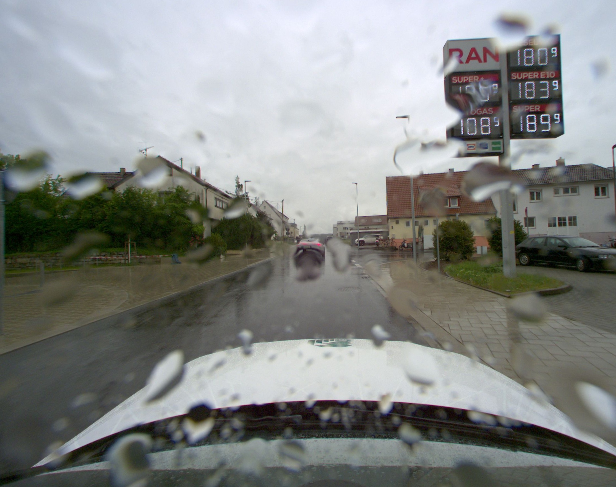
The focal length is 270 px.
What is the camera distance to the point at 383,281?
8.95 metres

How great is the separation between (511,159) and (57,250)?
31126mm

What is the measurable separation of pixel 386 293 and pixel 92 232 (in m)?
25.8

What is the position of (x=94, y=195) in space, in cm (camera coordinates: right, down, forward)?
(-1687, -376, 2240)

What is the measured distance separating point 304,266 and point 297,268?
2.02 ft

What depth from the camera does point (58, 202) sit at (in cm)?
2358

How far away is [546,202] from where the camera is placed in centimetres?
2727

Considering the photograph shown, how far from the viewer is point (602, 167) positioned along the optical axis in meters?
27.9

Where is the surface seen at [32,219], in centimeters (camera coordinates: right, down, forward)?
(-2287, -196, 2394)

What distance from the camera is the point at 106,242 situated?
22930mm

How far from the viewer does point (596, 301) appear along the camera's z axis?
17.0 feet

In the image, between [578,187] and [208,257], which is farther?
[578,187]

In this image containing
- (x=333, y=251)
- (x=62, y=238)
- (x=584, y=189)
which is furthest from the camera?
(x=333, y=251)

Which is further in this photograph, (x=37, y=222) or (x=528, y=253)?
(x=37, y=222)

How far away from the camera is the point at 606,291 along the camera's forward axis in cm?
605

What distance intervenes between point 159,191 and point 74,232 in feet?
23.9

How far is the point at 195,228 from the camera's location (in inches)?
873

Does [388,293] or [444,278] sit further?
[444,278]

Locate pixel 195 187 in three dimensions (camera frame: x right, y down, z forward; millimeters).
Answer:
(-10920, -5478, 27053)

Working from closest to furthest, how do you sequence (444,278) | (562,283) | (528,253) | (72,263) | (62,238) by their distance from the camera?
(562,283) < (444,278) < (528,253) < (72,263) < (62,238)

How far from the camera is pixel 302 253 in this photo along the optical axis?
20.6 m

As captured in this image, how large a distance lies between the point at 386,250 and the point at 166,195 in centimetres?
2295

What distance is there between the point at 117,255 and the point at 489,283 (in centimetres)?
2388
